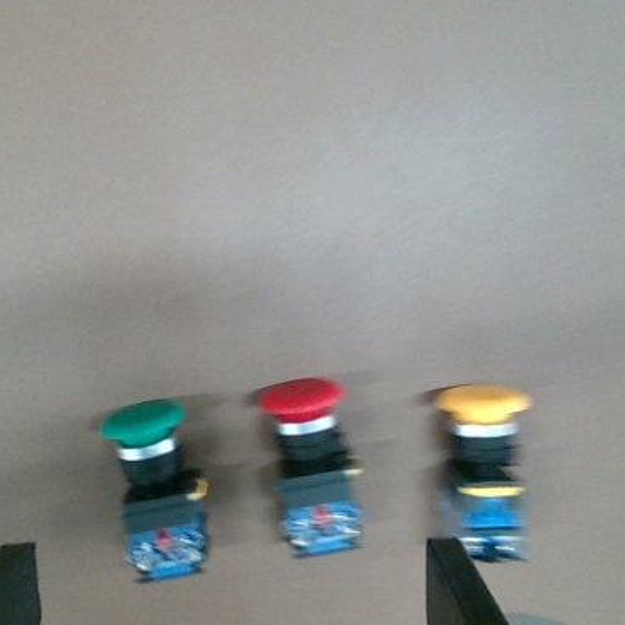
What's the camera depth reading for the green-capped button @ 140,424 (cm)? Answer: ~29.9 centimetres
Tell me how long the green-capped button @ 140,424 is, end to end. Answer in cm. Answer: ~3.7 centimetres
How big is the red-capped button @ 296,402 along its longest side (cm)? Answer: ~3.9 centimetres
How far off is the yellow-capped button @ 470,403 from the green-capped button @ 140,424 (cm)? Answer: ~15.1 centimetres
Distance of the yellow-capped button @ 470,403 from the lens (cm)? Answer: ~30.6 centimetres
